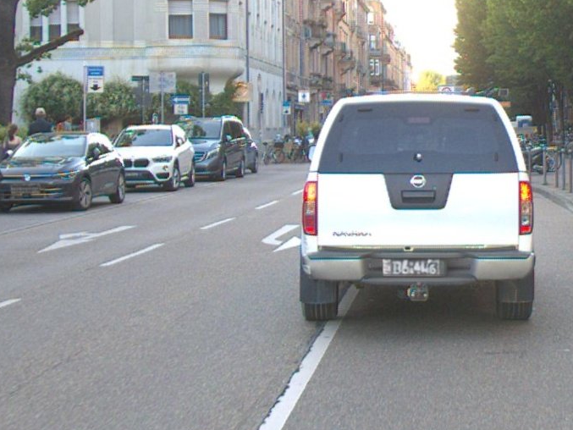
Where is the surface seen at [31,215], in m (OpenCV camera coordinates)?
(-4.55, -0.02, 25.59)

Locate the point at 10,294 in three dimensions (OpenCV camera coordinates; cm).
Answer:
(-249, 69, 1305)

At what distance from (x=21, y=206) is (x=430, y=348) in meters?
20.1

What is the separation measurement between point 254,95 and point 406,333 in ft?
182

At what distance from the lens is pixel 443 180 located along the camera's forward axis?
9.76 m

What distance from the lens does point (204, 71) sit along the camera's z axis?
209 ft

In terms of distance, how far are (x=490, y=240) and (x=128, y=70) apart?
2202 inches

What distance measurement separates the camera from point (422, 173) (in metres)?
9.50

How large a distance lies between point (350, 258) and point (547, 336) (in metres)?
1.58

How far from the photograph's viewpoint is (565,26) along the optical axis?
55.5 meters

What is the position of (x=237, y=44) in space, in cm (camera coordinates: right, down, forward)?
(-230, -761, 6446)

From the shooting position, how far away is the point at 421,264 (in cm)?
983

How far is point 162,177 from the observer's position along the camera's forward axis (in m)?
34.3

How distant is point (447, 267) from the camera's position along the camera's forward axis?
979 centimetres

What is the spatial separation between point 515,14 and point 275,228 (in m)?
38.5

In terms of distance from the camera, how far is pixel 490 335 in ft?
33.6

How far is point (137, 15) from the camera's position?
64.3m

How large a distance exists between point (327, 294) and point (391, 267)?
1008 millimetres
